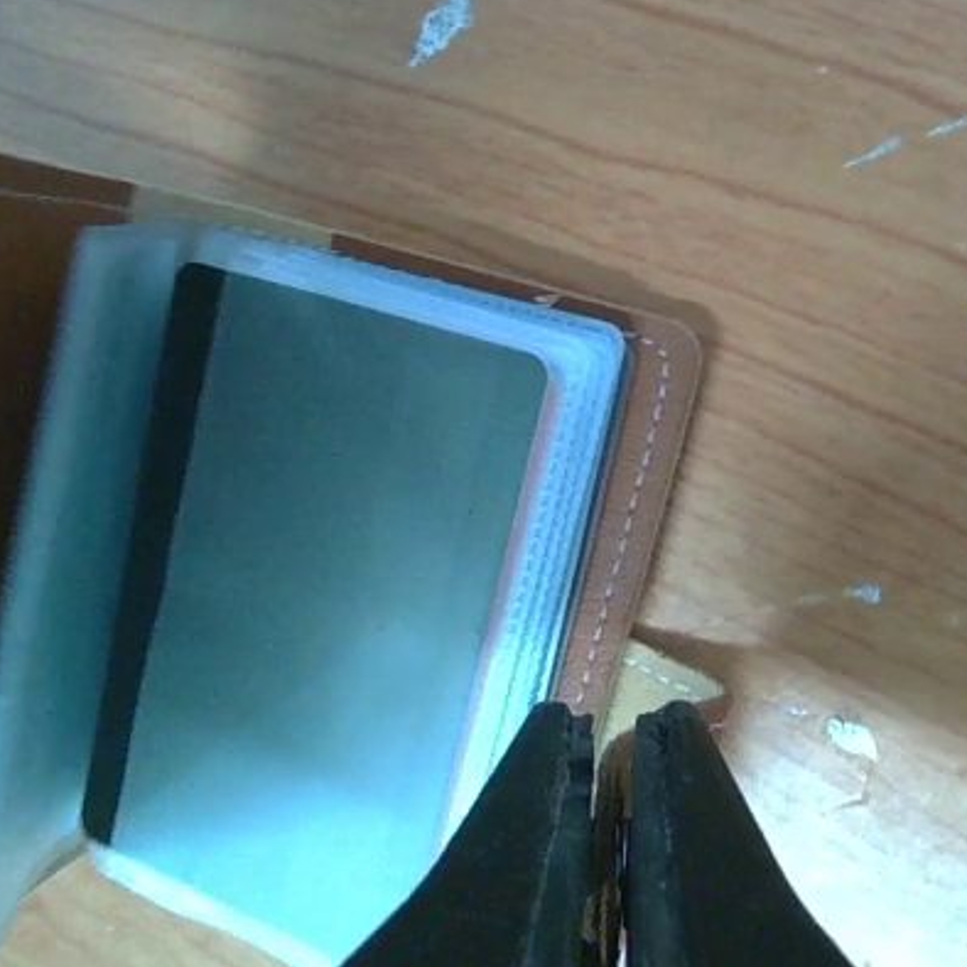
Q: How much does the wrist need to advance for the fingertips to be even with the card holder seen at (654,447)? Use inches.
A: 1.5 inches
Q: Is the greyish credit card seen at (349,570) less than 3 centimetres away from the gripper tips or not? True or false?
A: false
